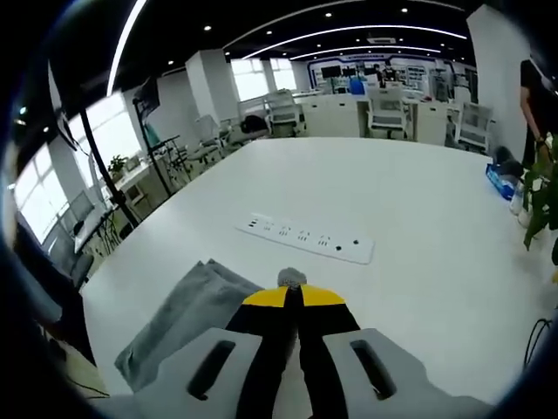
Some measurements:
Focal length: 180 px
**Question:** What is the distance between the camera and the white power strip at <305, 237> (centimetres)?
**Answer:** 34.5 cm

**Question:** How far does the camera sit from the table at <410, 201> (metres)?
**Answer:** 0.354 m

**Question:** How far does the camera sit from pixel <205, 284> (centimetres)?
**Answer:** 29.3 cm

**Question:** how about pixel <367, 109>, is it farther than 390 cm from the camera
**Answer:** no

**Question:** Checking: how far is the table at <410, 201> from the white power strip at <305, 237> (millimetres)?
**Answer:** 254 mm

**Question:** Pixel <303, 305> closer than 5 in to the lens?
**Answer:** yes

